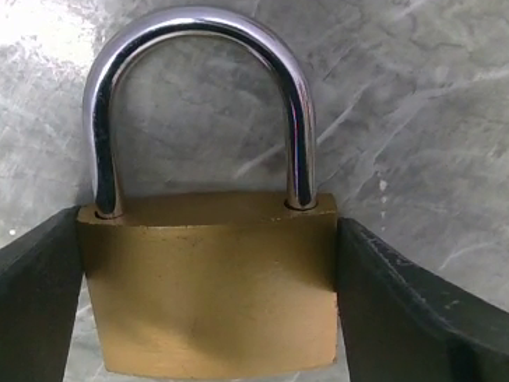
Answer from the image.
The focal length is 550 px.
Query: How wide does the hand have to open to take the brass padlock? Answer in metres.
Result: 0.056 m
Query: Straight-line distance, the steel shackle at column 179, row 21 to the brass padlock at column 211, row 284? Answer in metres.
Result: 0.064 m
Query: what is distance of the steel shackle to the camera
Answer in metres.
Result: 0.126 m
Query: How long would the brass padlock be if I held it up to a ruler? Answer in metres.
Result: 0.095 m
